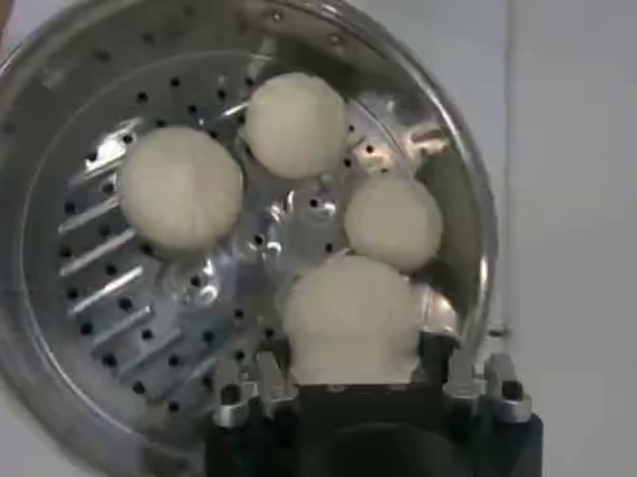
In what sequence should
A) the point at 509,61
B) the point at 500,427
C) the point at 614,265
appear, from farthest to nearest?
the point at 509,61
the point at 614,265
the point at 500,427

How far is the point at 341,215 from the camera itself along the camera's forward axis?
317 mm

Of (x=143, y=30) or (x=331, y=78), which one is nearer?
(x=143, y=30)

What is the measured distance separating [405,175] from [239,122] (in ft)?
0.432

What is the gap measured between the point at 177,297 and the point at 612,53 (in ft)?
1.705

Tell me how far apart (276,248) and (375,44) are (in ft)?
0.493

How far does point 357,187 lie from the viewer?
318mm

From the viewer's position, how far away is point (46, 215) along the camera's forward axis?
25.5cm

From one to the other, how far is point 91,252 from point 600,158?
49.4cm

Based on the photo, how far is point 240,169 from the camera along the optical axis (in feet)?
0.988

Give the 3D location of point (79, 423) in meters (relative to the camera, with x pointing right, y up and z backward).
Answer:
(-0.111, -0.086, -0.198)

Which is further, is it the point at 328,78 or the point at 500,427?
the point at 328,78

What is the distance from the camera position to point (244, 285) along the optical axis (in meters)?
0.287

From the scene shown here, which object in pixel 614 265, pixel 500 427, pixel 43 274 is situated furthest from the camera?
pixel 614 265

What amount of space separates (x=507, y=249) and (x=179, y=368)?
448 millimetres

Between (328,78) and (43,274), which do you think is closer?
(43,274)

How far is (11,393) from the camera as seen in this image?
0.177 m

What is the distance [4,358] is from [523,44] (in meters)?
0.685

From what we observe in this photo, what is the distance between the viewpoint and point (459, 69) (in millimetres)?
588

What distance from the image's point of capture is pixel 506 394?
12.9 cm

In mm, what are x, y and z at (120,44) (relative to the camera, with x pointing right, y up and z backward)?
(-115, 113, -251)

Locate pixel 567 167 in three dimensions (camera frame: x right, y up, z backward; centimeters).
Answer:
(29.6, 8.4, -48.8)

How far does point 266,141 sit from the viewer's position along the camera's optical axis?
280 millimetres
